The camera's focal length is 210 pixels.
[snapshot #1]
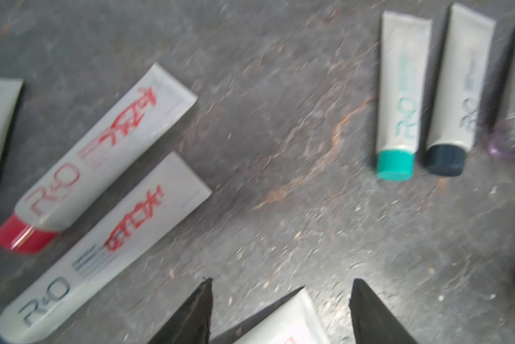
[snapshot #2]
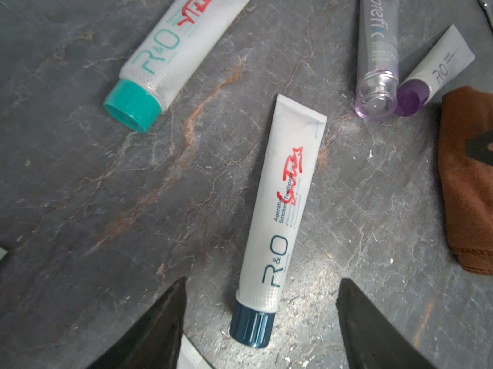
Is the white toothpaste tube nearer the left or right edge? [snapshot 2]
Right
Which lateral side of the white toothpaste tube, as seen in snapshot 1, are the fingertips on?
Right
